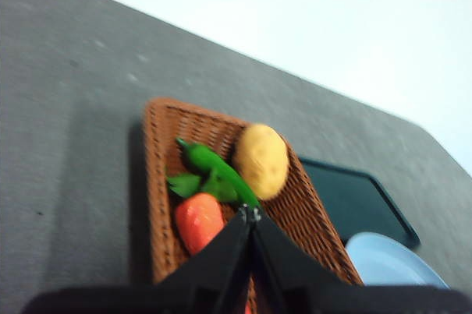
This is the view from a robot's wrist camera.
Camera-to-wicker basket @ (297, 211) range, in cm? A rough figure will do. 40cm
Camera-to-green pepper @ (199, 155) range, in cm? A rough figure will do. 39cm
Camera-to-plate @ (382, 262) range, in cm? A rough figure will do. 47cm
